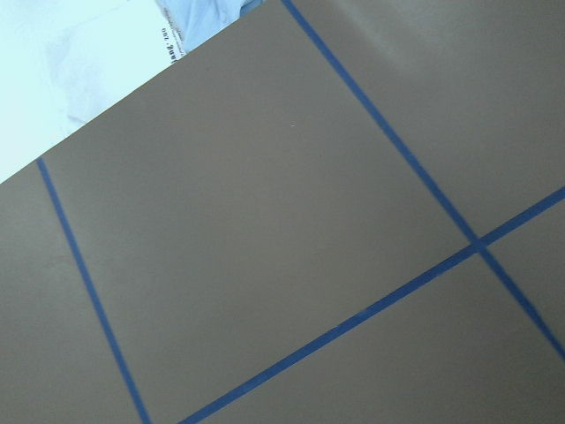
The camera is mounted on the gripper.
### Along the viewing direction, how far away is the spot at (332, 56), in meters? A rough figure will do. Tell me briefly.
The z-distance from the camera to the spot at (332, 56) is 0.50 meters.

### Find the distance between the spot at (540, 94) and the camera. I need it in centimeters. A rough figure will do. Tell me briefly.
The spot at (540, 94) is at a depth of 43 centimeters.

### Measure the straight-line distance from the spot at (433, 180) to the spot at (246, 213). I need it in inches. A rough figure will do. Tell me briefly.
The 3D distance between the spot at (433, 180) and the spot at (246, 213) comes to 8 inches.

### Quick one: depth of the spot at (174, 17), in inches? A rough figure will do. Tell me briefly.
Along the camera's viewing axis, the spot at (174, 17) is 26 inches out.

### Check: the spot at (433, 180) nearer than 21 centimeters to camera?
no

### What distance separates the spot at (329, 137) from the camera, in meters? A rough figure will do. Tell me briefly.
The z-distance from the camera to the spot at (329, 137) is 0.47 meters.

